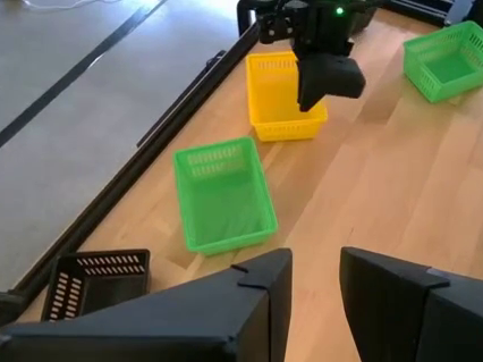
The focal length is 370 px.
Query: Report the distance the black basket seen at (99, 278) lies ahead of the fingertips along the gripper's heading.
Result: 30.9 cm
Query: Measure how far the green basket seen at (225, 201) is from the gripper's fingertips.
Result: 42.6 cm
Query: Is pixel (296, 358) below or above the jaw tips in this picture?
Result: below
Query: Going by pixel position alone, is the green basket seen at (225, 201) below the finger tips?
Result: no
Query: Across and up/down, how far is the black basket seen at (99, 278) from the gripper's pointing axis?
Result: 24.1 cm left / 19.0 cm down
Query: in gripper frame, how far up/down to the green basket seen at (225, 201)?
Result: 11.7 cm down
